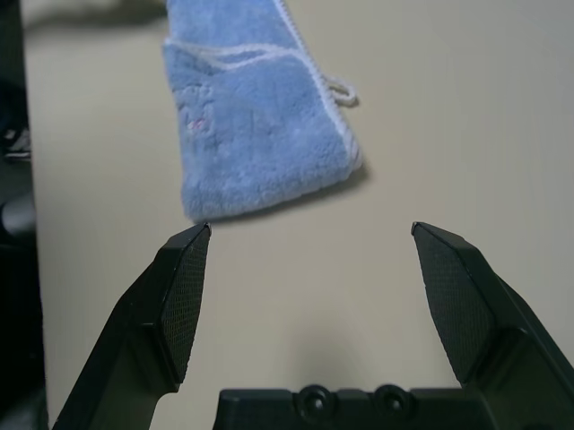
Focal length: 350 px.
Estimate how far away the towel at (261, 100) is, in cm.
27.7
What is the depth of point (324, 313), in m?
0.223
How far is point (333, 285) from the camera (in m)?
0.229
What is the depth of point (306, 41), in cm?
31.3
